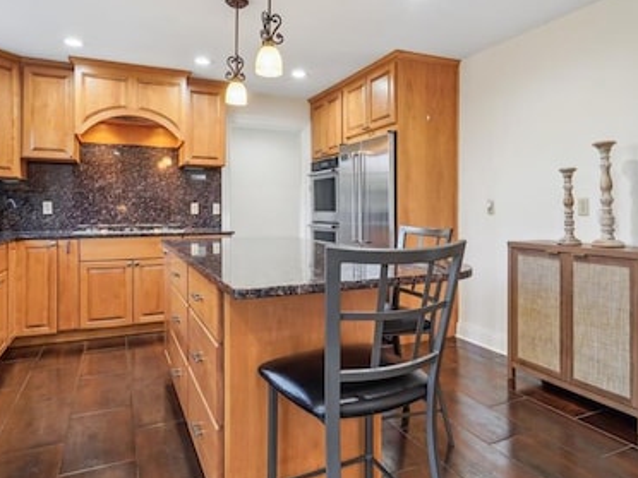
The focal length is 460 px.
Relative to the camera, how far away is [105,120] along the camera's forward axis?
4.13m

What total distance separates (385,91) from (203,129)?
1.80 meters

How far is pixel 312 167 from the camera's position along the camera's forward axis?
200 inches

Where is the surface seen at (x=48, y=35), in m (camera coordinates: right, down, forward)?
(-1.97, -1.50, 3.29)

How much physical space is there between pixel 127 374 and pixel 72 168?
2.18m

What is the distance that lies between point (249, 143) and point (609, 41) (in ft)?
12.3

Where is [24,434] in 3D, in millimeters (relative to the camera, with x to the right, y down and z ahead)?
(-1432, 942, 2351)

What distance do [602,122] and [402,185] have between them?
1.46 m

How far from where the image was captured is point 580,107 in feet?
9.32

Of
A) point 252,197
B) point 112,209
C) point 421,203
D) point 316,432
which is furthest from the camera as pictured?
point 252,197

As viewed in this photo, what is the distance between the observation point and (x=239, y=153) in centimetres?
533

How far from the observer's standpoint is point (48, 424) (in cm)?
246

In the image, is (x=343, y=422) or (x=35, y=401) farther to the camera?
(x=35, y=401)

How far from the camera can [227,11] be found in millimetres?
2834

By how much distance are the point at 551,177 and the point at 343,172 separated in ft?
6.03

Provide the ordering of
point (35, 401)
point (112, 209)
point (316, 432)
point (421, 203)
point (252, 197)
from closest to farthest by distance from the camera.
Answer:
point (316, 432) < point (35, 401) < point (421, 203) < point (112, 209) < point (252, 197)

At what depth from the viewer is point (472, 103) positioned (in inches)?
145

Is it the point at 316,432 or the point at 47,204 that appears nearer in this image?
the point at 316,432

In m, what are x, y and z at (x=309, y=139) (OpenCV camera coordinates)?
(-0.10, -1.17, 5.23)

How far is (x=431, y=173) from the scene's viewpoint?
12.4 ft

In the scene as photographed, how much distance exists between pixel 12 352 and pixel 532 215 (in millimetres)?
4049

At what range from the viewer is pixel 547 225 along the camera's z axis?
3.10 meters
